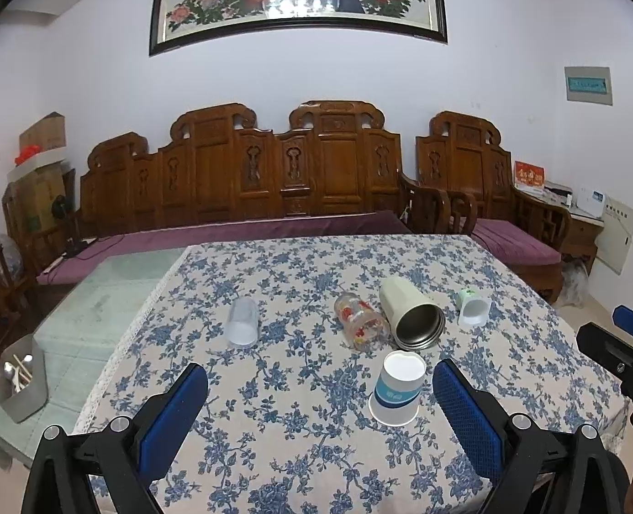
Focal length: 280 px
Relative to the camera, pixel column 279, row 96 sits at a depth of 138.5 cm.
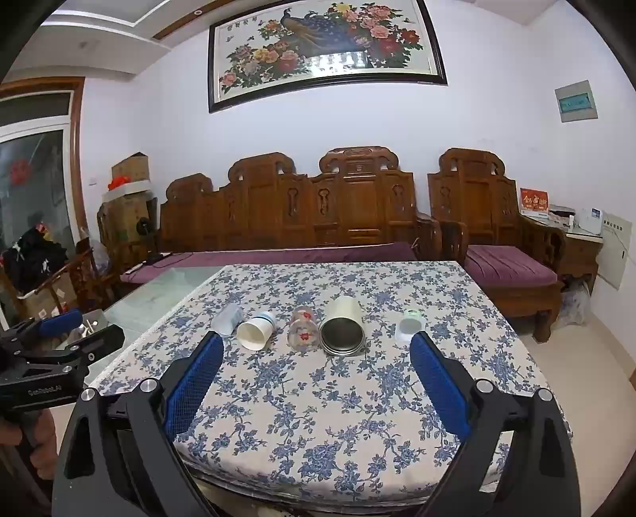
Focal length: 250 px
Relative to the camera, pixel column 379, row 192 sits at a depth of 149.5 cm.
